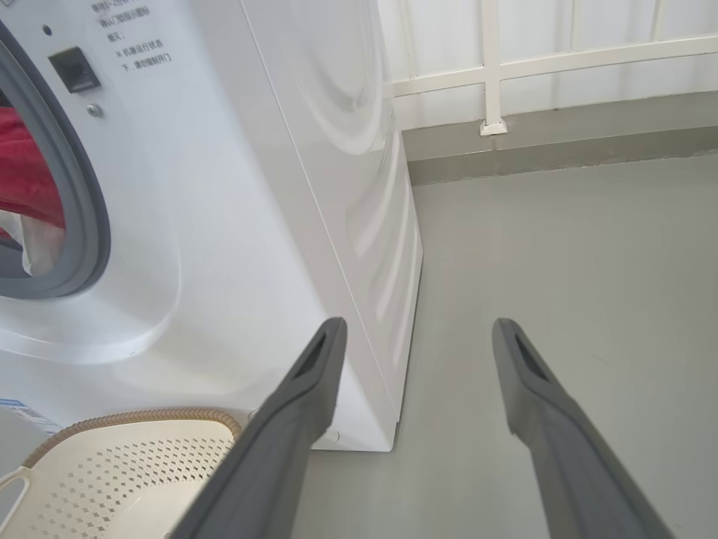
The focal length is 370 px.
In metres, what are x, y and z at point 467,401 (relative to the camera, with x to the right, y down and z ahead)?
(0.144, 0.178, 0.473)

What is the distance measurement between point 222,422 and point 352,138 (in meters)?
0.323

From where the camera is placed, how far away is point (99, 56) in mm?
195

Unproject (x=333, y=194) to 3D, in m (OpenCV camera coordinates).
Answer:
(-0.021, -0.062, 0.313)

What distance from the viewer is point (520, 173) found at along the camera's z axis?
34.67 inches

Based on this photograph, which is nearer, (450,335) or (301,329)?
(301,329)

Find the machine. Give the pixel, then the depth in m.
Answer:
[241, 224], 0.246 m

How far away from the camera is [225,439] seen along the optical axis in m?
0.419

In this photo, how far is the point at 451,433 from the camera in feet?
1.468

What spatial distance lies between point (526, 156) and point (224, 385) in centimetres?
82.0

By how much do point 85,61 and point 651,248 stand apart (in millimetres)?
759

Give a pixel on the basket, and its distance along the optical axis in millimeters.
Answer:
(123, 479), 501 millimeters

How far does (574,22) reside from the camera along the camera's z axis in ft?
2.588

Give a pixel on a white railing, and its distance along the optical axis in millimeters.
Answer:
(601,53), 782 millimeters

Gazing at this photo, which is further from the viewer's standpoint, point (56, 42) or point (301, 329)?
point (301, 329)

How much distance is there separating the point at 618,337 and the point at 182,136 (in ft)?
1.835

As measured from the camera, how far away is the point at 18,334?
1.428 feet

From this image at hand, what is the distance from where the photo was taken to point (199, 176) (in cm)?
22.9

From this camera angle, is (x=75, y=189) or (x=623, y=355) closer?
(x=75, y=189)

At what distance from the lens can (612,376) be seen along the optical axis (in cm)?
43.5
